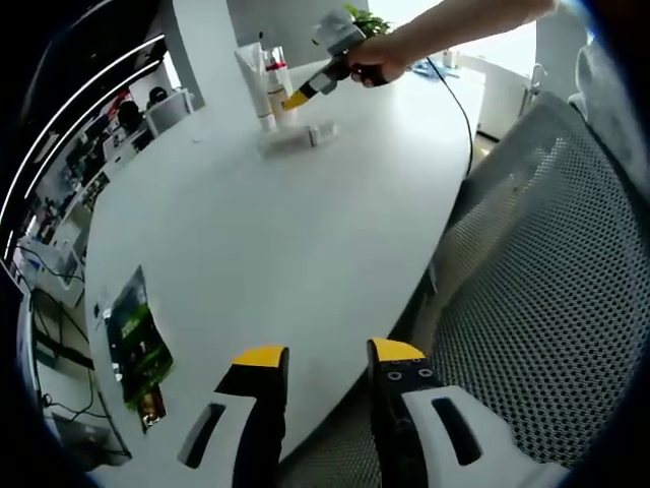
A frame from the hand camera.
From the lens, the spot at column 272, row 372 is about 0.079 metres away.
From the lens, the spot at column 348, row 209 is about 0.214 metres away.
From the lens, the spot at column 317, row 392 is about 0.122 metres away.
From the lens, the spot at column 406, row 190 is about 0.221 metres away.
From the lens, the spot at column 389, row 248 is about 0.181 metres away.
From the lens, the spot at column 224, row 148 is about 0.359 metres away.
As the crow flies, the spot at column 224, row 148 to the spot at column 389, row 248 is 0.366 metres.
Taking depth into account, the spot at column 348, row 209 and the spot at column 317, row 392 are 0.166 metres apart.
